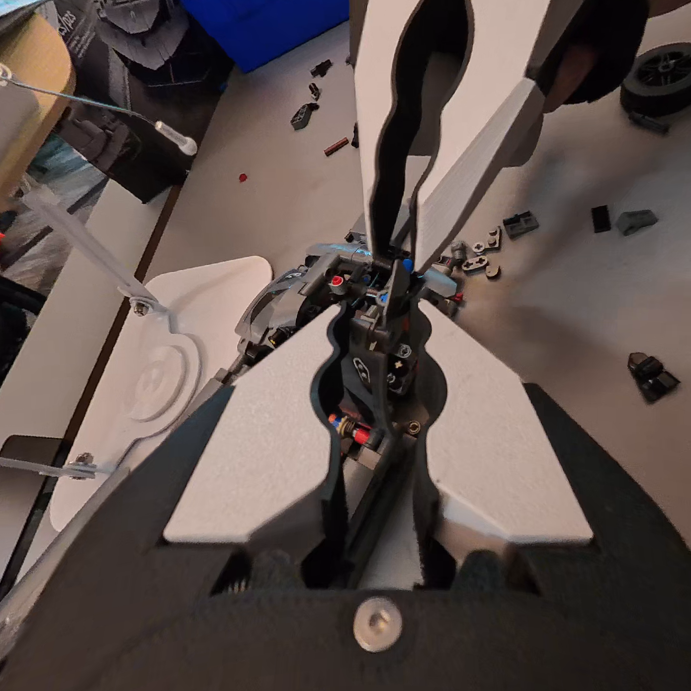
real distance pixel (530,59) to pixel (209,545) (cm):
13.4
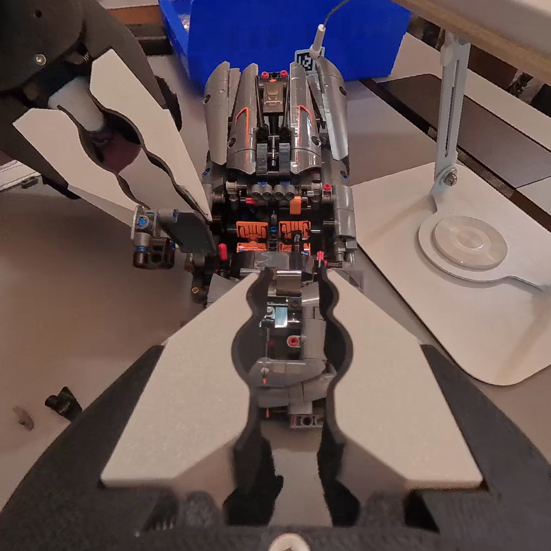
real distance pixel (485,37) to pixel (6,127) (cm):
25.9
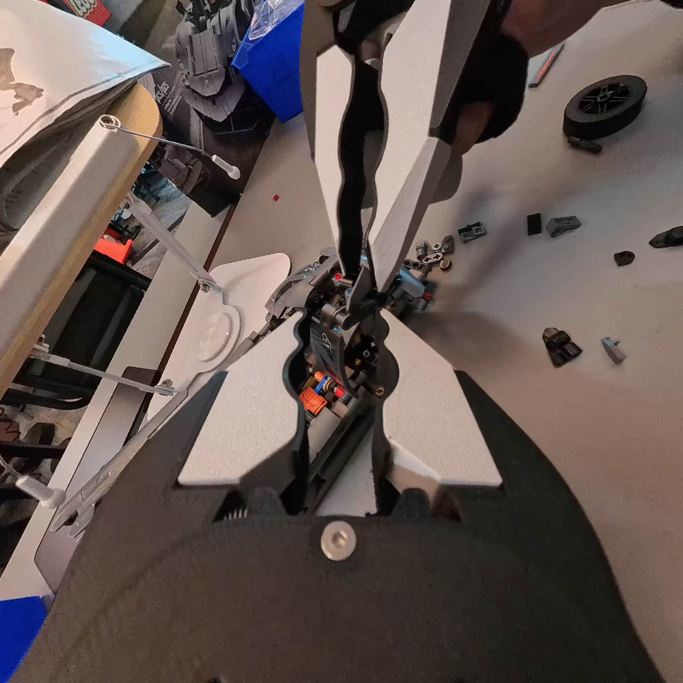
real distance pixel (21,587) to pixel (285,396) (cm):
53.7
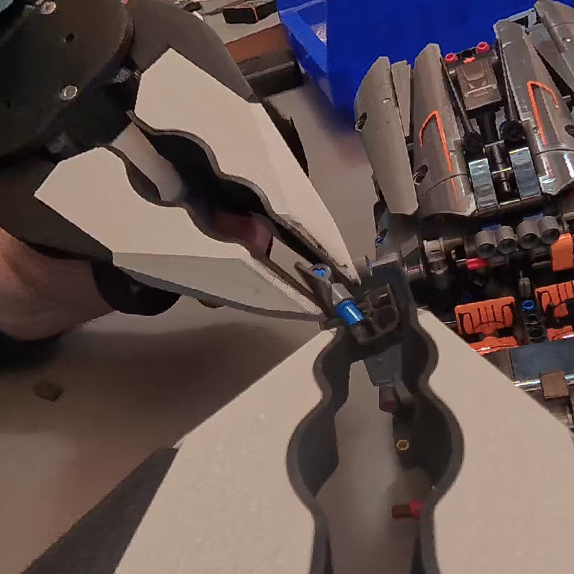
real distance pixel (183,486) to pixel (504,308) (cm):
17.2
